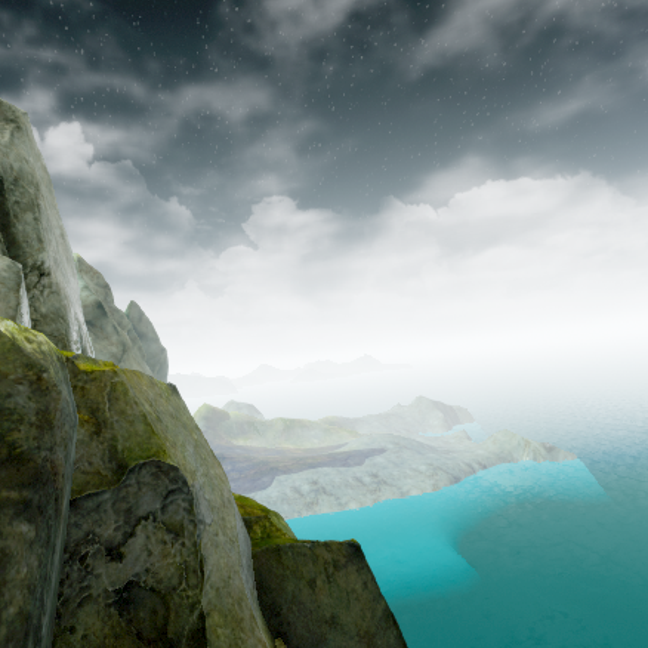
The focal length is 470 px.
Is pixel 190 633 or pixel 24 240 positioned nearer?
pixel 190 633

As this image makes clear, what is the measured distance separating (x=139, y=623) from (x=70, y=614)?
1.13 metres

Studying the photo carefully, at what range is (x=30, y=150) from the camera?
1375 cm

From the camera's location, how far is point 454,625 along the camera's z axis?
3850 cm

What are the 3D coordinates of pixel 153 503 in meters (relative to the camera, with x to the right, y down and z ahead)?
(-3.15, 3.31, 8.37)

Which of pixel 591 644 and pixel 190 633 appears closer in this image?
pixel 190 633

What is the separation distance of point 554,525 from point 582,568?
21.5ft

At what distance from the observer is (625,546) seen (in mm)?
54250

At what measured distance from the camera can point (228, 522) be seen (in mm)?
10136

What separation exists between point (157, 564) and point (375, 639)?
6688mm

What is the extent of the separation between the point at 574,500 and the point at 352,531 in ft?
100

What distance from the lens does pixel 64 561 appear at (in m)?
7.09

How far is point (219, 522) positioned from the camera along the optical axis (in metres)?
9.70

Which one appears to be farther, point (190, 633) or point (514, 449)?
point (514, 449)

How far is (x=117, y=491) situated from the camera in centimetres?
788

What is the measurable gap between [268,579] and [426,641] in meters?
34.2

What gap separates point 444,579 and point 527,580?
15997 millimetres

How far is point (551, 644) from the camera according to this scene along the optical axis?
130 feet

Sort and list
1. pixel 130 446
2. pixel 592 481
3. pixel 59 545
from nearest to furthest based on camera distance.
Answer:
pixel 59 545 < pixel 130 446 < pixel 592 481

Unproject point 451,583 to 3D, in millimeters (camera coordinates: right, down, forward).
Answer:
(10695, 22182, 40500)

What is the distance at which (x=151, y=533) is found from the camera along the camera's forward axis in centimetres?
817

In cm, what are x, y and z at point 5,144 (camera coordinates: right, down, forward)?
(-852, -475, 1214)

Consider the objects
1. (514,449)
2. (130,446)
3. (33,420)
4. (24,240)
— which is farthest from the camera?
(514,449)
